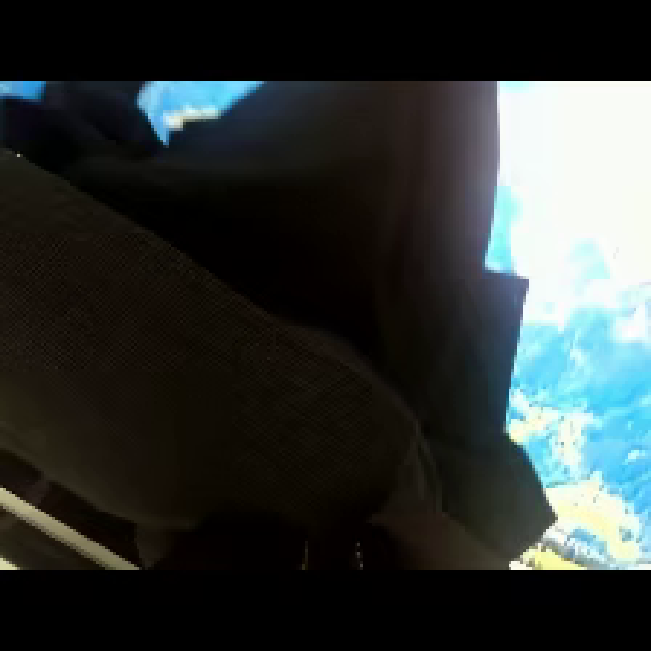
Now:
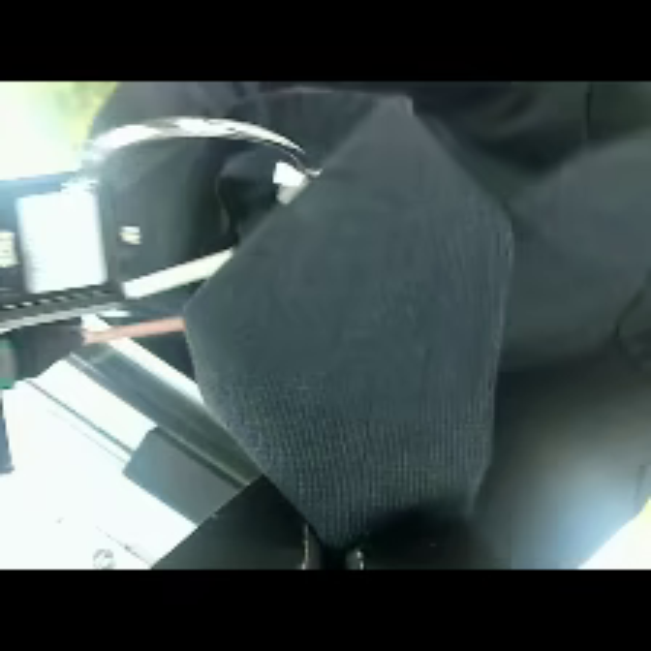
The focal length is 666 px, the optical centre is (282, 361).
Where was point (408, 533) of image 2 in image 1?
on the gripper
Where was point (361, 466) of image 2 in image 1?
moved
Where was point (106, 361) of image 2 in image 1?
[13, 531]
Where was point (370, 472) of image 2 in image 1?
moved
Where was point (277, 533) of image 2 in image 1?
on the gripper
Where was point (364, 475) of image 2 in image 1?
moved
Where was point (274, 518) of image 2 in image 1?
on the gripper
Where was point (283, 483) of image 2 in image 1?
on the gripper
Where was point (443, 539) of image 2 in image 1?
on the gripper
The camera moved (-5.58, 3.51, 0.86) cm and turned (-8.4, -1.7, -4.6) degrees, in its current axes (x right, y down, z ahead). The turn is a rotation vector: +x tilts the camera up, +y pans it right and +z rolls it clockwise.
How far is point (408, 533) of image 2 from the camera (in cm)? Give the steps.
Match in image 1: it moves with the camera, so can't triangulate
Depth ≈ 12.0 cm
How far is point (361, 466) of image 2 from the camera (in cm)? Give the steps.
Match in image 1: it moved, so can't triangulate
Depth ≈ 11.7 cm
